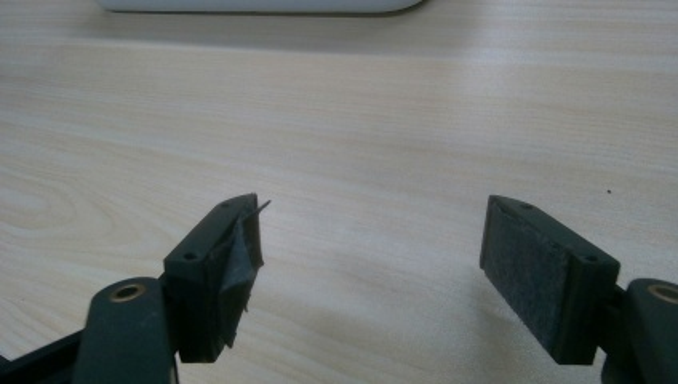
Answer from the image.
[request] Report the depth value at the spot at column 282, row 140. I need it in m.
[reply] Depth: 0.177 m.
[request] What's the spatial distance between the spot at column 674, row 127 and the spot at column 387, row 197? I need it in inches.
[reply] approx 4.5 in
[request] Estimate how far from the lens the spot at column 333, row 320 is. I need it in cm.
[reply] Close to 12.8 cm.
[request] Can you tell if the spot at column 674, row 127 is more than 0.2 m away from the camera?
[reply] no
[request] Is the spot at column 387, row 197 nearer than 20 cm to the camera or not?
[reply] yes
